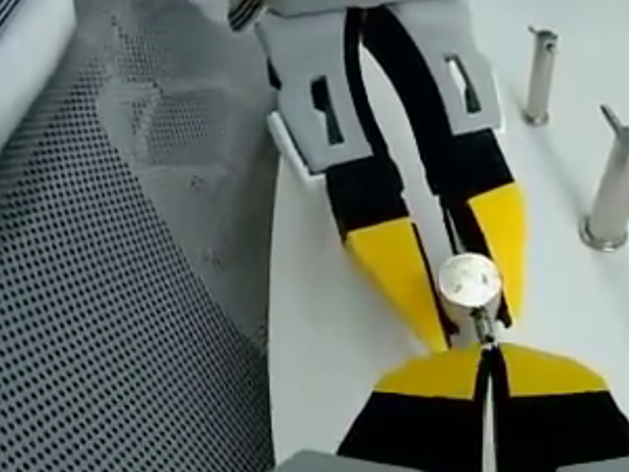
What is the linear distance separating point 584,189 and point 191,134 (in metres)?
0.236

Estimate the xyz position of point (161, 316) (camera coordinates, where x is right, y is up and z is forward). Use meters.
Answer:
(-0.078, -0.041, 0.211)

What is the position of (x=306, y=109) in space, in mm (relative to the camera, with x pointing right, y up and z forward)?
(-4, 41, 144)

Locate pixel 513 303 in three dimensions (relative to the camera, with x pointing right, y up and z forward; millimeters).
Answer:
(64, -24, 137)

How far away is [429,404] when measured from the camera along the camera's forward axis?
87mm

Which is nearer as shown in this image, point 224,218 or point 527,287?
point 527,287

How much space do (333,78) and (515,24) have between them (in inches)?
12.04

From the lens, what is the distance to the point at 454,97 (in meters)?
0.146

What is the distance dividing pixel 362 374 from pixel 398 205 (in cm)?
8.0

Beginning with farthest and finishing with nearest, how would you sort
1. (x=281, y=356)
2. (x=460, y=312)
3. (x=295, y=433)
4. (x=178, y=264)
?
(x=178, y=264) → (x=281, y=356) → (x=295, y=433) → (x=460, y=312)

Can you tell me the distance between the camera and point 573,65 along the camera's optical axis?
28.9 centimetres

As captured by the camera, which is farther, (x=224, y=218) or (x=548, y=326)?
(x=224, y=218)

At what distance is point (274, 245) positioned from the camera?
23.6cm

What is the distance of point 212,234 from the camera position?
0.259 m

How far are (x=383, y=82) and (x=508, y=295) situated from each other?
0.226 m

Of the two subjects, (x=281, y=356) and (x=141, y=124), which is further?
(x=141, y=124)

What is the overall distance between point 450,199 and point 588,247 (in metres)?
0.097

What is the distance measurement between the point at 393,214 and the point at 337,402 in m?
0.086

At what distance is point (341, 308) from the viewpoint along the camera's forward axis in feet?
0.667

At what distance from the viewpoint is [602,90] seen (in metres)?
0.261

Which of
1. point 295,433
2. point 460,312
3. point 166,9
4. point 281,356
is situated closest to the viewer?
point 460,312

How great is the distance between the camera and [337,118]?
5.64 inches

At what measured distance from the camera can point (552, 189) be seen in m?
0.217
